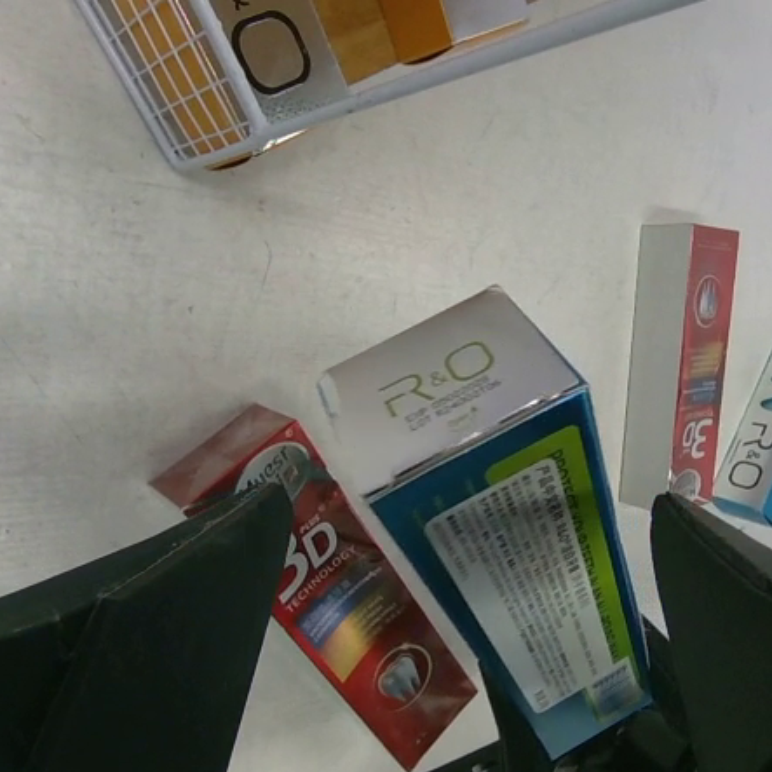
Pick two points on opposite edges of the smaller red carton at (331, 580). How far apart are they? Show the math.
Real size ~ 5.1 cm
Edges: (283, 624), (374, 543)
Size in pixels = sqrt((374 - 283)**2 + (624 - 543)**2) = 122 px
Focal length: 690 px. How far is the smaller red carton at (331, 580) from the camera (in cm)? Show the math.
Depth = focal length * real size / size in pixels = 690 * 5.1 / 122 = 28.8 cm
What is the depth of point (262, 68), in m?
0.22
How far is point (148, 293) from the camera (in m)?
0.26
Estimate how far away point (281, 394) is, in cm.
30.9
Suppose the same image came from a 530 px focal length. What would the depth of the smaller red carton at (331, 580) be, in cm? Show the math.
Depth = focal length * real size / size in pixels = 530 * 5.1 / 122 = 22.2 cm
